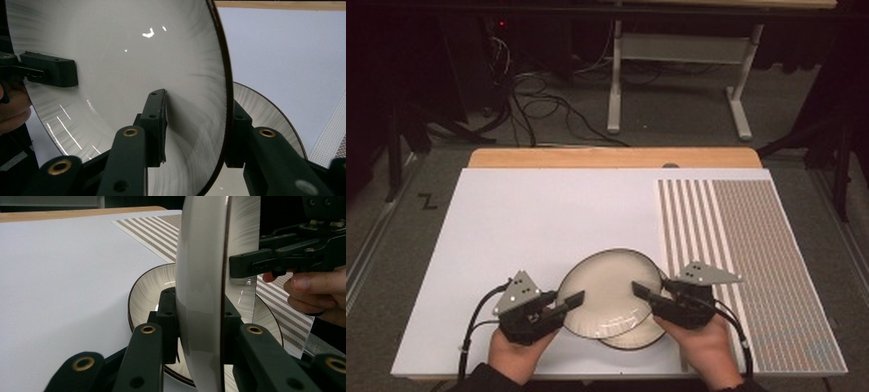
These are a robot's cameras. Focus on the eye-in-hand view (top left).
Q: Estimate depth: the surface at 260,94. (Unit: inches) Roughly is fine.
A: 6 inches
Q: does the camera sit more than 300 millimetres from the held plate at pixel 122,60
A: no
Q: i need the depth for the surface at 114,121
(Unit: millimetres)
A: 155 millimetres
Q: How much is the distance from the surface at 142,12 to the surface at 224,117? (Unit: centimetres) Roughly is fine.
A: 8 centimetres
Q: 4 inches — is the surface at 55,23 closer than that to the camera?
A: no
